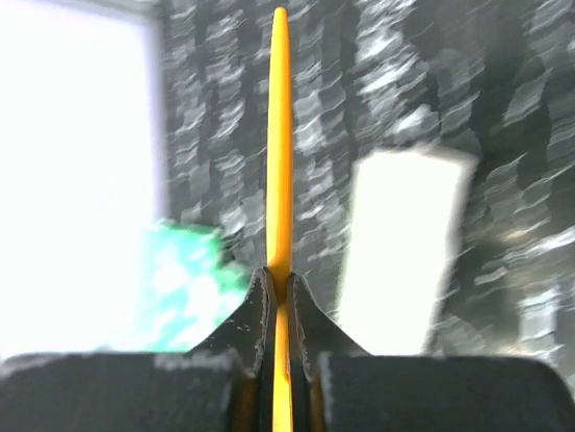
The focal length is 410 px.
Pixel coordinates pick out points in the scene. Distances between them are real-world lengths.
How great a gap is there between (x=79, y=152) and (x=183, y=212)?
0.21m

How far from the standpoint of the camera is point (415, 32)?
355 millimetres

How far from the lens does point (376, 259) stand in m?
0.35

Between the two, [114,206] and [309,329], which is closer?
[309,329]

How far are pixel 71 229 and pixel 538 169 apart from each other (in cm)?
70.6

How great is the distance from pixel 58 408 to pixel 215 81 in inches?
24.69

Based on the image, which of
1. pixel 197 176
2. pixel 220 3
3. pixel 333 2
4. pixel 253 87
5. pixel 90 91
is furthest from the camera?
pixel 90 91

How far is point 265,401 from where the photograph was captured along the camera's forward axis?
0.152 ft

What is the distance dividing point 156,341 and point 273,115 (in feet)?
2.37

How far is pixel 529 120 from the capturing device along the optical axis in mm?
289

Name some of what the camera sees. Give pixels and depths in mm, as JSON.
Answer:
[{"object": "handle", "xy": [280, 132], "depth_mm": 141}, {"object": "case", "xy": [403, 247], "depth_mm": 332}]

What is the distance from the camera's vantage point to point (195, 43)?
2.150 ft

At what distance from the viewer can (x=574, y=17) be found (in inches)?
10.47

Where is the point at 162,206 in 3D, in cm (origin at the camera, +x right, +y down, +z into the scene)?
(-24.2, -1.8, 79.2)

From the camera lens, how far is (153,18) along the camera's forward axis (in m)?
0.78

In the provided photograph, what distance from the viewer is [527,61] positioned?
28.8 cm

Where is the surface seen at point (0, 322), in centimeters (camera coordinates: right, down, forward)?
(-46.7, 17.3, 65.0)

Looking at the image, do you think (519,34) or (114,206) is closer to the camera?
(519,34)
